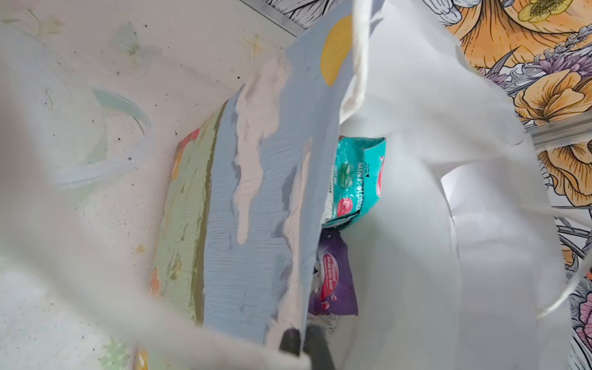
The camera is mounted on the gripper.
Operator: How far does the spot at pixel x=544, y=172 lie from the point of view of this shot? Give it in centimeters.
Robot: 68.1 centimeters
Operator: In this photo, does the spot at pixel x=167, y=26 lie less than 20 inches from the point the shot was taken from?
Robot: yes
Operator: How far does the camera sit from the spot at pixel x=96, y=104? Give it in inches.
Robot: 11.6 inches
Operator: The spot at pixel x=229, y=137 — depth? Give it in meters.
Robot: 0.192 meters
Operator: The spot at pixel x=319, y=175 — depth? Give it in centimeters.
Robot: 11.0 centimeters
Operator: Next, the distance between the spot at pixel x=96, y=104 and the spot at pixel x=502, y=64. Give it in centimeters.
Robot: 58.9 centimeters
